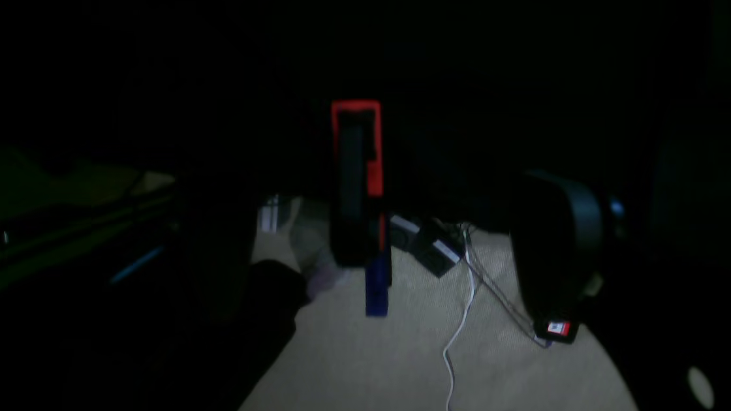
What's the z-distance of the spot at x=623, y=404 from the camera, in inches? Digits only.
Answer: 39.1
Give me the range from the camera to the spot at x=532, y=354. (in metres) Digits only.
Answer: 1.019
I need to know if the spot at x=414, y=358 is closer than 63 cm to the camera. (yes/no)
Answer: no
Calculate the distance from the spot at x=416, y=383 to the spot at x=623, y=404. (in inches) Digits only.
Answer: 24.5
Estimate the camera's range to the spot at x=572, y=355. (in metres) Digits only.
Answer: 0.994
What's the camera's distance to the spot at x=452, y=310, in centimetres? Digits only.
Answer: 103.2
